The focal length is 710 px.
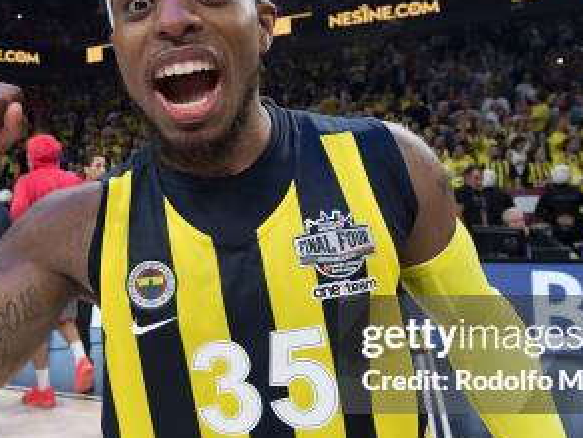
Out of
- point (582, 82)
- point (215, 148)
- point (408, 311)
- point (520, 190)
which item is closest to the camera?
point (215, 148)

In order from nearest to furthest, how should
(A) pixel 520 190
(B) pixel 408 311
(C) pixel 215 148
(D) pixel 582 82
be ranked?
1. (C) pixel 215 148
2. (B) pixel 408 311
3. (A) pixel 520 190
4. (D) pixel 582 82

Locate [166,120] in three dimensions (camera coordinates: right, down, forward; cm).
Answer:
(-21, -16, 116)

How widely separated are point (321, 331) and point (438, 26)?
1643 cm

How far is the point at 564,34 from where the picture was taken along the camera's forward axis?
53.2 ft

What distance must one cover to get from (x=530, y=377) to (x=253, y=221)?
0.56 meters

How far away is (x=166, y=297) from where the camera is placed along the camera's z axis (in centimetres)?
120

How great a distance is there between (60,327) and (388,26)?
13051 mm

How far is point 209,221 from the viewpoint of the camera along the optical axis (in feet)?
4.07

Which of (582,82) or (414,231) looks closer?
(414,231)

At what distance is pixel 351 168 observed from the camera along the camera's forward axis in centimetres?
132

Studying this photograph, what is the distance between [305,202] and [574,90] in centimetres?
1484

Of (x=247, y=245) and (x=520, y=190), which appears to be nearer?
(x=247, y=245)

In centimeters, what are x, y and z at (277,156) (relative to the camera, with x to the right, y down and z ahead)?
(-3, -11, 130)

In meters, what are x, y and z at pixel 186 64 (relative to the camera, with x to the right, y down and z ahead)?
(-0.17, -0.25, 1.13)

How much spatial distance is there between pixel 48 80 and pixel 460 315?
22.5 meters

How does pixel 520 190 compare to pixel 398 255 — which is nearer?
pixel 398 255

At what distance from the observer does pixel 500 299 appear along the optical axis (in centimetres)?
136

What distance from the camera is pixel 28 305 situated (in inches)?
48.1

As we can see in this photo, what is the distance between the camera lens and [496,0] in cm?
1605

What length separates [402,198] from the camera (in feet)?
4.30

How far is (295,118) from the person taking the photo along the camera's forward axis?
1.43 meters

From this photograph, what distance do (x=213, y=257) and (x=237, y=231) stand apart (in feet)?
0.20
